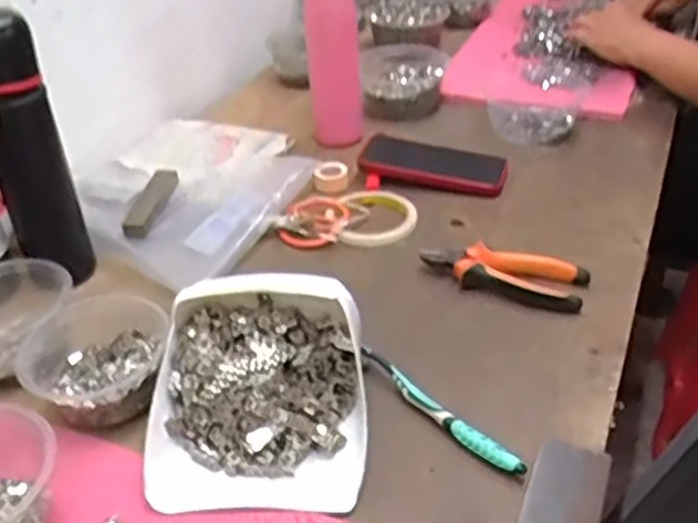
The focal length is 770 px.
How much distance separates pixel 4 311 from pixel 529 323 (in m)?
0.47

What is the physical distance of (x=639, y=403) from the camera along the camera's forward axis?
5.132 ft

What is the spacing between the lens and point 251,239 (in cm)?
78.4

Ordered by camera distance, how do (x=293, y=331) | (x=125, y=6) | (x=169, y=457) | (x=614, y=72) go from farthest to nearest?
(x=614, y=72) > (x=125, y=6) > (x=293, y=331) > (x=169, y=457)

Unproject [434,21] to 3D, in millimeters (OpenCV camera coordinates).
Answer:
(138, -390, 1246)

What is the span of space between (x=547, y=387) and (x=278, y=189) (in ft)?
1.19

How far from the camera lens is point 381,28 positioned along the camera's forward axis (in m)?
1.20

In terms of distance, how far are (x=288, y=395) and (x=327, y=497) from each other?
0.08 metres

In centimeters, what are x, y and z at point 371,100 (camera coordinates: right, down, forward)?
(3.0, -21.7, 103.0)

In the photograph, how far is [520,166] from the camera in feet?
2.89

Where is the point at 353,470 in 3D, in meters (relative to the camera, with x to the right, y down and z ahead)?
(0.003, 0.147, 0.541)

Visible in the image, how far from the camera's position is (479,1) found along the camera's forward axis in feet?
4.60

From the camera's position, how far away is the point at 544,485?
0.51 meters

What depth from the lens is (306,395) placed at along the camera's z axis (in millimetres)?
567

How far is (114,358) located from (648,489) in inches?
27.58

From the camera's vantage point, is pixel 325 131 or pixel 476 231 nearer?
pixel 476 231

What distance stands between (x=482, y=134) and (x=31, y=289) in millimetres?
560

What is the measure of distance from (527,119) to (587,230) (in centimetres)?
23.3

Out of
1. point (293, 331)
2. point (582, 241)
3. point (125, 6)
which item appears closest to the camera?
point (293, 331)

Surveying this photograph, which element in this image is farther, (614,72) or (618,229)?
(614,72)

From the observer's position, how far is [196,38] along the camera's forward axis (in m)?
1.07

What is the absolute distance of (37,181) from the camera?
0.69 metres
